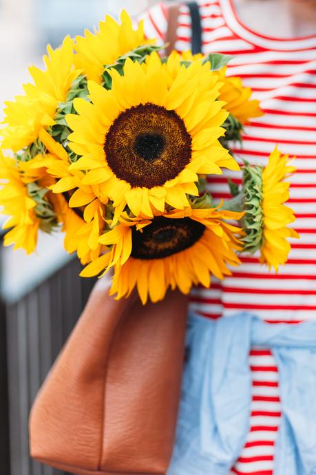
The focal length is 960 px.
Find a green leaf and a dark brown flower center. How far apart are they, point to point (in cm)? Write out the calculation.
Green leaf: at (217, 60), depth ≈ 91.9 cm
Dark brown flower center: at (147, 146), depth ≈ 85.3 cm
Offset across the image ≈ 11.0 cm
Depth offset = 91.9 - 85.3 = 6.6 cm
Distance = √(offset across the image² + depth offset²) = √(11.0² + 6.6²) = 12.8 cm
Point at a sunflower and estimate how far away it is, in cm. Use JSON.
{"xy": [150, 134], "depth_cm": 85.5}
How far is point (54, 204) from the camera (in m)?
0.943
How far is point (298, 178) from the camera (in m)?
1.017
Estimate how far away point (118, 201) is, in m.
0.845
